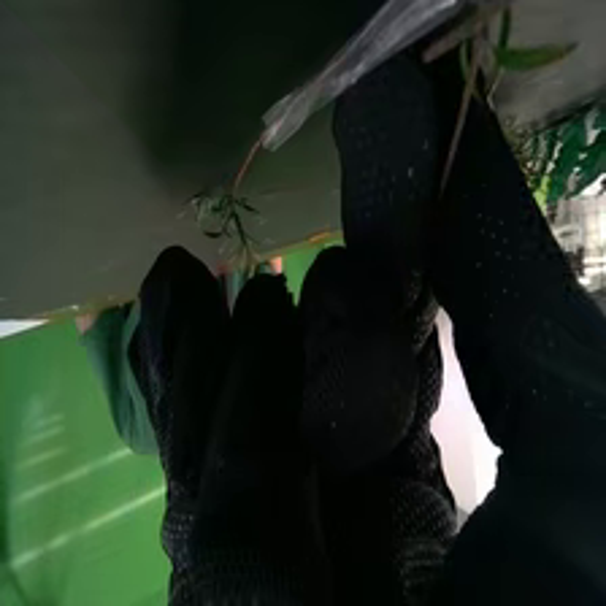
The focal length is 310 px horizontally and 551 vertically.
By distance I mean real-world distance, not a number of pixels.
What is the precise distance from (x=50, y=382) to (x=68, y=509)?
0.26 metres

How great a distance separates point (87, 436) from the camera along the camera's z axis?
1.05m

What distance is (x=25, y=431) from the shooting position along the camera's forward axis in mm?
1014

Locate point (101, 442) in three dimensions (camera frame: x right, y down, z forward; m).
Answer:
(-0.719, 0.280, 1.066)

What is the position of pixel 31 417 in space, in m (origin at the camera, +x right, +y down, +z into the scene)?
(-0.921, 0.221, 1.016)

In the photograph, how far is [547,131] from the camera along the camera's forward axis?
18.0cm

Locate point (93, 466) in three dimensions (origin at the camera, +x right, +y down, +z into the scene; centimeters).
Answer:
(-74.4, 32.6, 106.0)

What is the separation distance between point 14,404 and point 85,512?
29.9cm

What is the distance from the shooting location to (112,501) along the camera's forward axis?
1077 mm

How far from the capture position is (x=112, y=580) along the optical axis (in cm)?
107.6

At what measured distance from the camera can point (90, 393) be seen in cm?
105.4

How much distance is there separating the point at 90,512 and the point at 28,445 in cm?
23.4

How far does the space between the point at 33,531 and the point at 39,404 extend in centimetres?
24.4

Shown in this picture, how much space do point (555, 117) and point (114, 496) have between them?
4.284 ft

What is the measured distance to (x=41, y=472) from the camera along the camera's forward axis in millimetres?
1027

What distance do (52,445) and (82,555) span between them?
0.786 ft

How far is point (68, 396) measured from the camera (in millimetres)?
1037

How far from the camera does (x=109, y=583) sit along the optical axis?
1.07m
